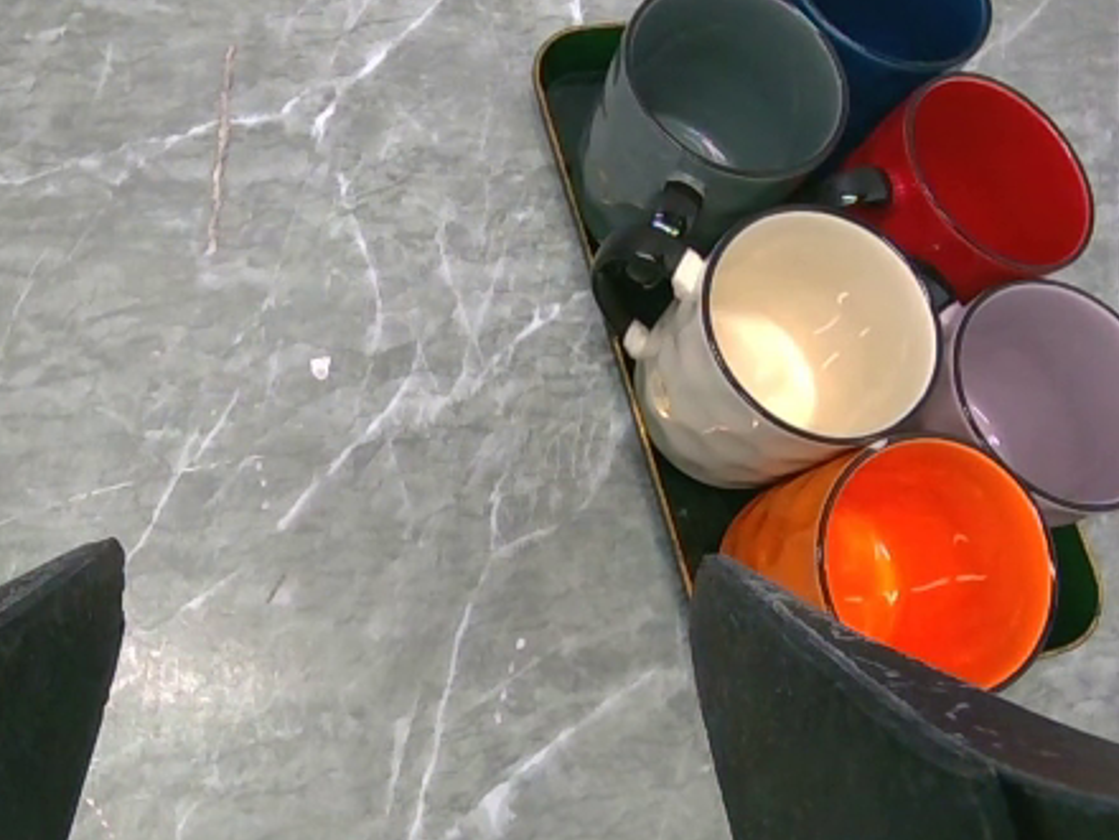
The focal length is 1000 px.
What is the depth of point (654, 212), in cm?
36.0
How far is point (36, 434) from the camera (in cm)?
37.5
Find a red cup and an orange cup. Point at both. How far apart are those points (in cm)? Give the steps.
Red cup: pixel (970, 179), depth ≈ 41.7 cm
Orange cup: pixel (914, 538), depth ≈ 38.2 cm
Gap across the image ≈ 15.4 cm
Depth gap = 41.7 − 38.2 = 3.5 cm
Distance = √(gap across the image² + depth gap²) = √(15.4² + 3.5²) = 15.8 cm
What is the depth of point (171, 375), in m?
0.391
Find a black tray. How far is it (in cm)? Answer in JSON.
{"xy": [568, 72], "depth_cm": 46.1}
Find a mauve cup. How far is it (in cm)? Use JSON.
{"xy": [1049, 383], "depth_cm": 39.7}
